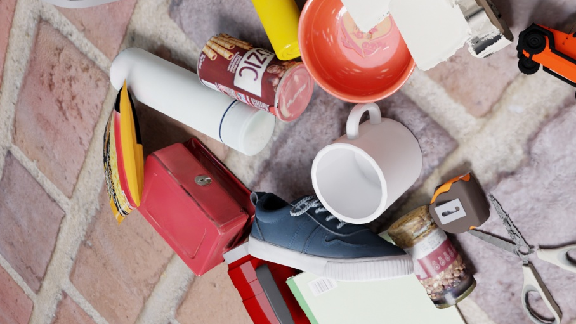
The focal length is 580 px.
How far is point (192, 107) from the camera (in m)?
0.720
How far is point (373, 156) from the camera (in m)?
0.589
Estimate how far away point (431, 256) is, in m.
0.632
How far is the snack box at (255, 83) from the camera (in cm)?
68.3
